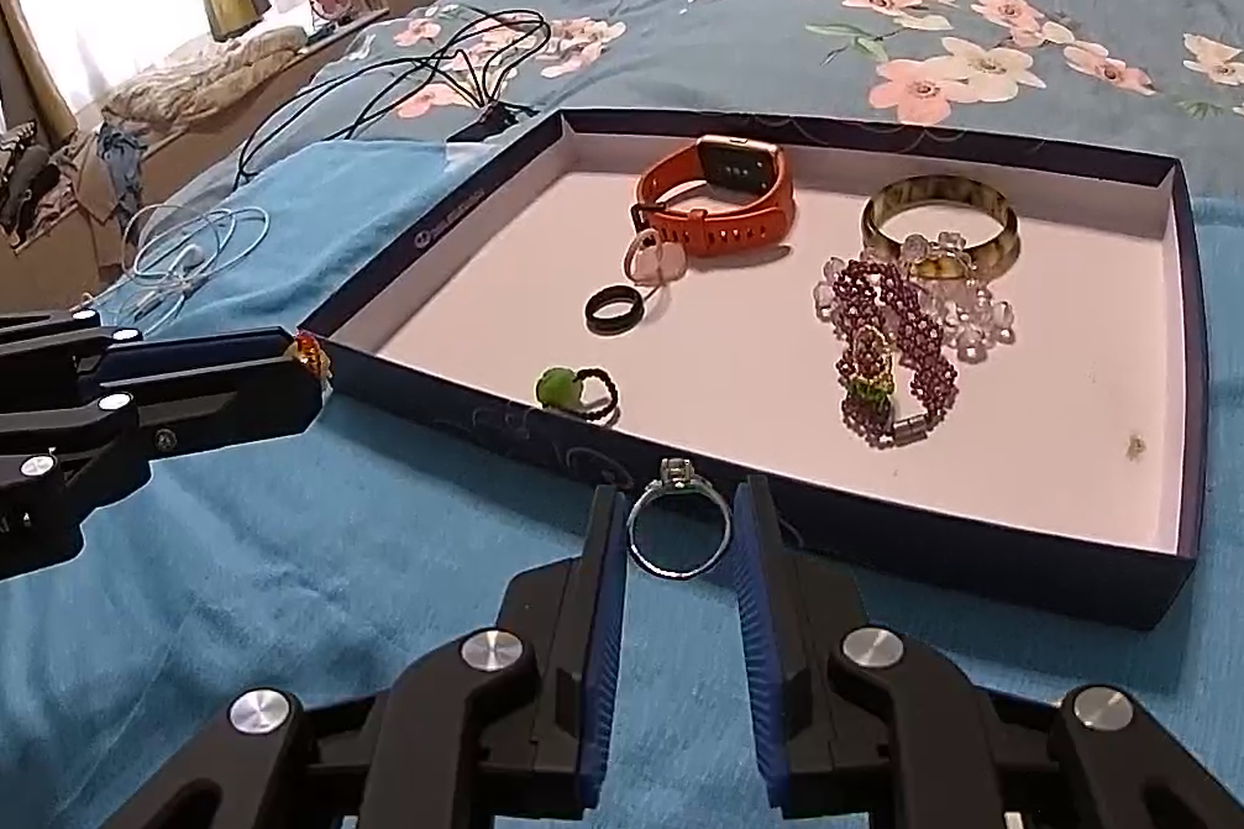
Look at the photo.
Question: Find the distance between the orange watch at (735, 166) and the camera. [inches] Roughly is fine. Tell me briefly.
Answer: Roughly 13 inches.

Question: Give me the width of the orange watch at (735, 166), please. [inches] Roughly is fine. Tell me briefly.
Answer: 3 inches wide.

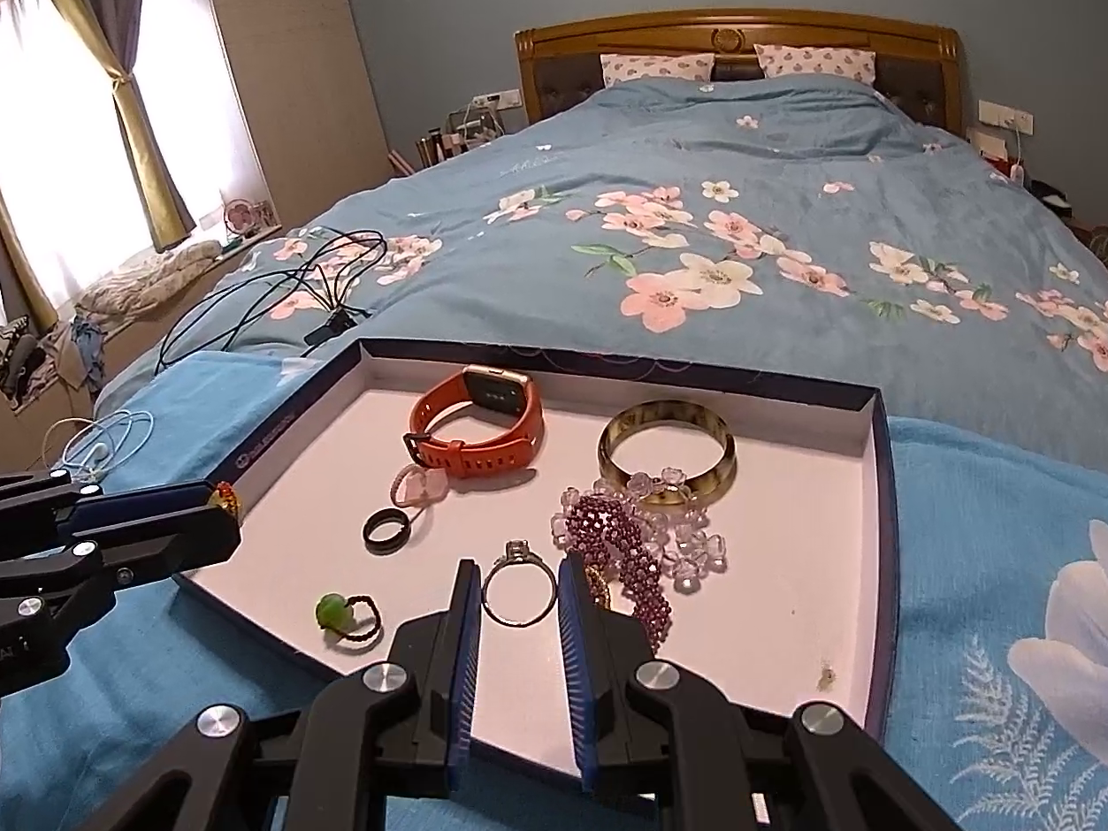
Question: Find the distance between the orange watch at (500, 391) and the camera. [inches] Roughly is fine. Tell me briefly.
Answer: Roughly 11 inches.

